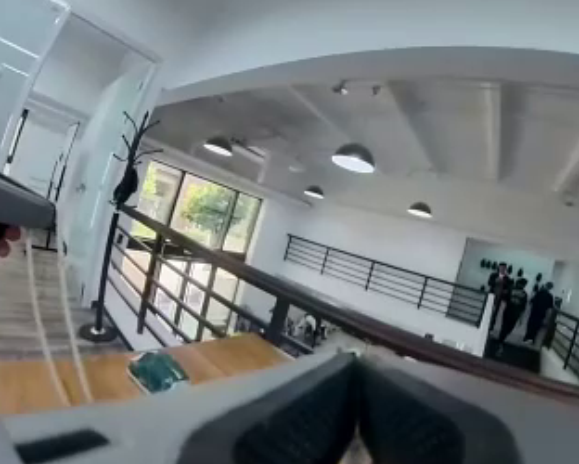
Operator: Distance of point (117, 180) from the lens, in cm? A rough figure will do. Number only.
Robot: 242
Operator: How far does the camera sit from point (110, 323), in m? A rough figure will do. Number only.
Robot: 2.25
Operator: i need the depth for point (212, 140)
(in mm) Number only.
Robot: 4750
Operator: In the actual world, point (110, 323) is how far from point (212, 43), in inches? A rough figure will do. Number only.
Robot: 99
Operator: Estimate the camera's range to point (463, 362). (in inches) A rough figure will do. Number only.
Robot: 30
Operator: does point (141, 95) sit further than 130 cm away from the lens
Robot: Yes.
